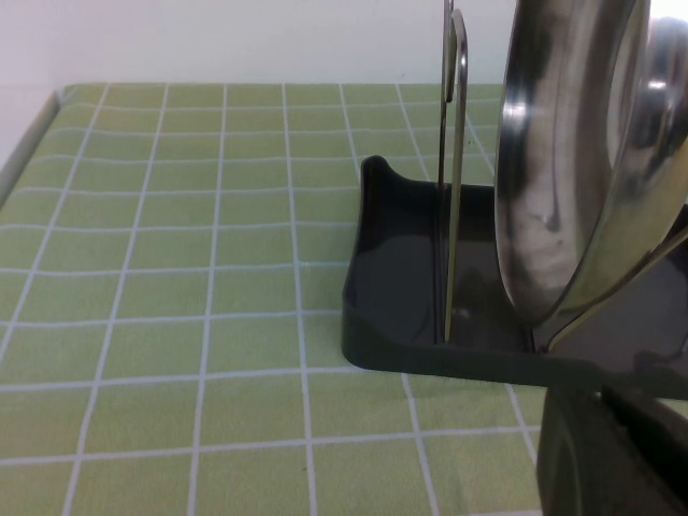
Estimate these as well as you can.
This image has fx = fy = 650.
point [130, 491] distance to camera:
11.0 inches
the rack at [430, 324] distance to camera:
14.4 inches
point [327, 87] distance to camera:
24.1 inches
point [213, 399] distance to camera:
12.6 inches
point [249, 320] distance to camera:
14.3 inches
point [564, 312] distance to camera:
10.5 inches
